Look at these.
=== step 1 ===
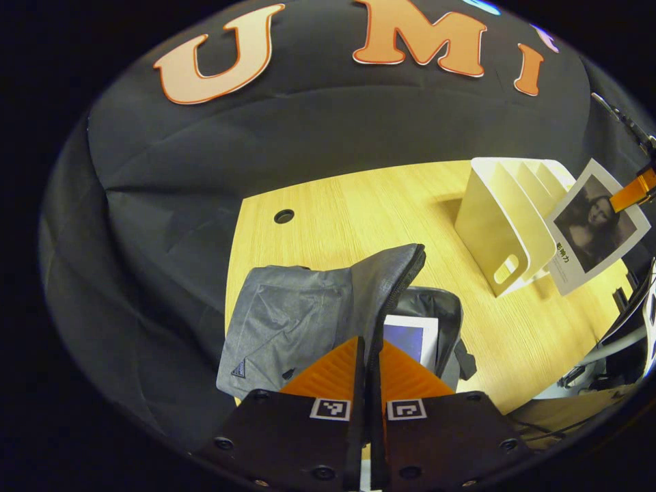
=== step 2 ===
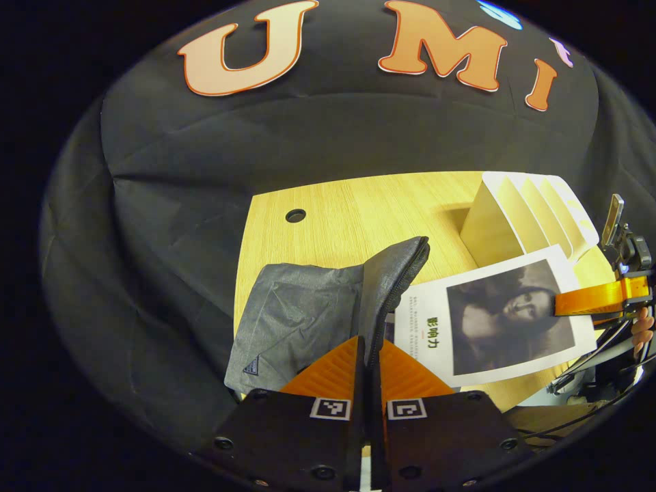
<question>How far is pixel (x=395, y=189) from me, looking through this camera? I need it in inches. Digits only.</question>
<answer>25.1</answer>
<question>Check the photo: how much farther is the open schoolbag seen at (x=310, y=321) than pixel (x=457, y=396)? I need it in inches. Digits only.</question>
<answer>11.8</answer>
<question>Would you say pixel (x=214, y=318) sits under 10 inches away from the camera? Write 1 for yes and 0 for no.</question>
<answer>0</answer>
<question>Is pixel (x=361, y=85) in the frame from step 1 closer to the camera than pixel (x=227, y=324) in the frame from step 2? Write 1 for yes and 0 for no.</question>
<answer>1</answer>
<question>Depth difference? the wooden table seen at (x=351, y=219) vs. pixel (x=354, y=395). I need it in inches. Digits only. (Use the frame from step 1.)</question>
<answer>18.4</answer>
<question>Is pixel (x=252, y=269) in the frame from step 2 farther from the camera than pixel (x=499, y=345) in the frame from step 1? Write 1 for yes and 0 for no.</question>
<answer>1</answer>
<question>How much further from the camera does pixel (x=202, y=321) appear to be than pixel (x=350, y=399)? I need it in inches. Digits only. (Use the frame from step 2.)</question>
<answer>25.1</answer>
